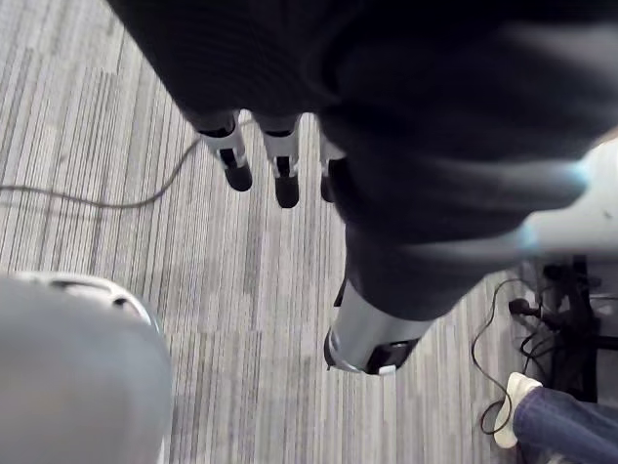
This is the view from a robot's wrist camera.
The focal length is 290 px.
Operator: The spot at pixel (x=133, y=138) further away than the spot at pixel (x=470, y=319)? Write 1 for yes and 0 for no.
Robot: 0
Operator: Tell me the distance between the camera and the spot at pixel (x=174, y=345). Use centimetres. Just the number.
Robot: 58.1
Operator: What is the distance between the spot at pixel (x=125, y=70) and the spot at pixel (x=423, y=97), measured point to point? Use centimetres. Just the number.
Robot: 74.0
